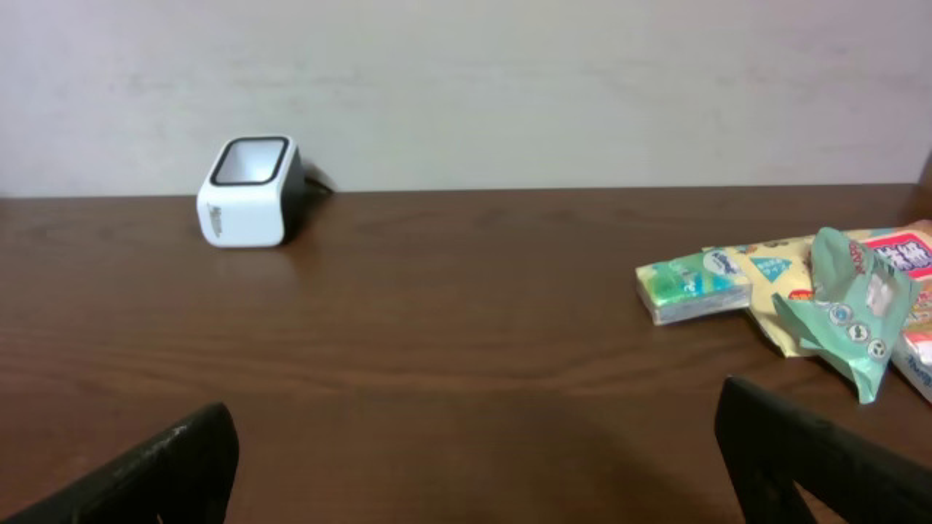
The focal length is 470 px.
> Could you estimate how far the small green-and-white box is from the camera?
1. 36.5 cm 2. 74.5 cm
1
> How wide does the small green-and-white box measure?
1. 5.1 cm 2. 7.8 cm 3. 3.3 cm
1
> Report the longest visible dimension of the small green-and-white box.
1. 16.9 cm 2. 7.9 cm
2
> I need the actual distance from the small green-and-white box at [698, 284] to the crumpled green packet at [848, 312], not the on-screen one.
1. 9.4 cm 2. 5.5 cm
1
